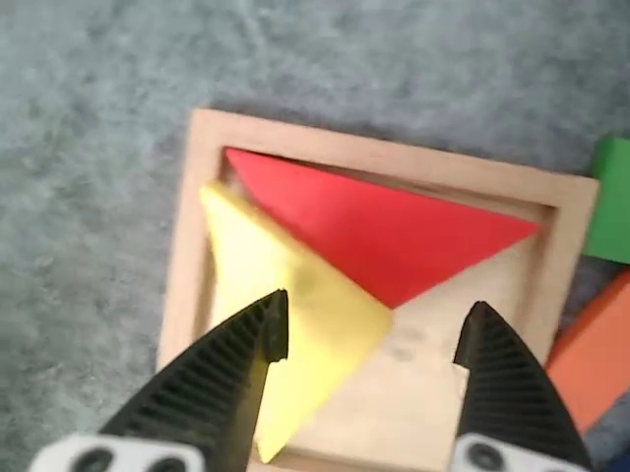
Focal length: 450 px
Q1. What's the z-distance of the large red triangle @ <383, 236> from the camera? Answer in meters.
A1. 0.137

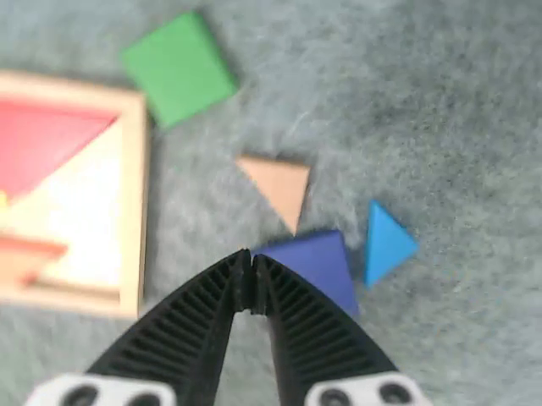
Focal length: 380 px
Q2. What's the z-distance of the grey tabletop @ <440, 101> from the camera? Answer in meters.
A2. 0.170

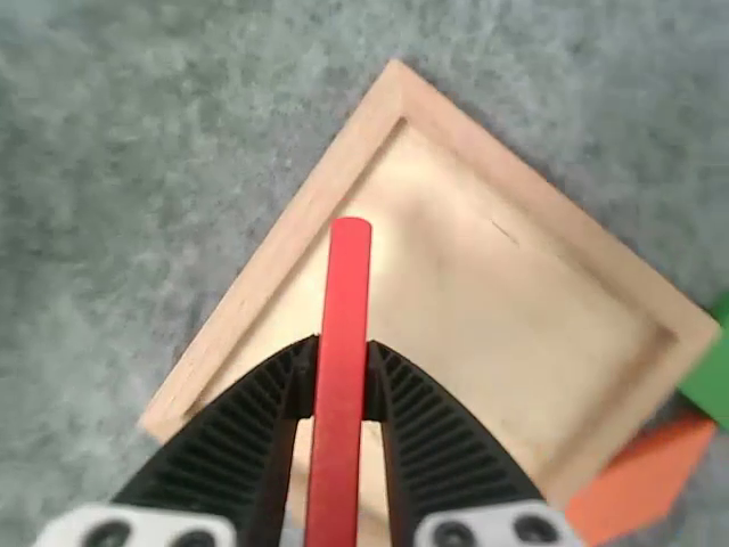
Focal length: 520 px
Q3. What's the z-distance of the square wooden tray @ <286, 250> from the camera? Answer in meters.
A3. 0.142

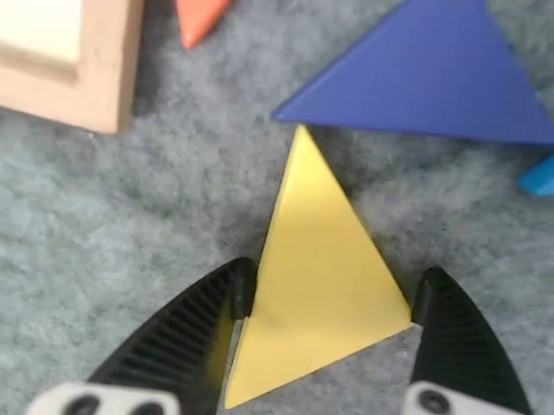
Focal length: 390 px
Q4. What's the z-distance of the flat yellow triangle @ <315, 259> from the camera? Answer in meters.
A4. 0.107

